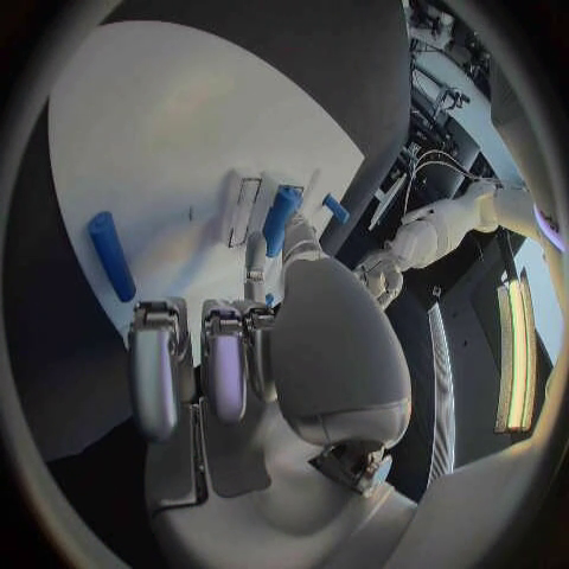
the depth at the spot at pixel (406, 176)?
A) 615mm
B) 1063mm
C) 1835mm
B
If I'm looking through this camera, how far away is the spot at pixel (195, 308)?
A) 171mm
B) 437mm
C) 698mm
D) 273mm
A
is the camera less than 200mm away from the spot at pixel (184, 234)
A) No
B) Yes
B
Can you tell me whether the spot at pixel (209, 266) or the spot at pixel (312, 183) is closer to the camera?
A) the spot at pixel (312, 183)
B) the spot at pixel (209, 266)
B
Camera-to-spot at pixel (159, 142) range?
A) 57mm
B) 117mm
A
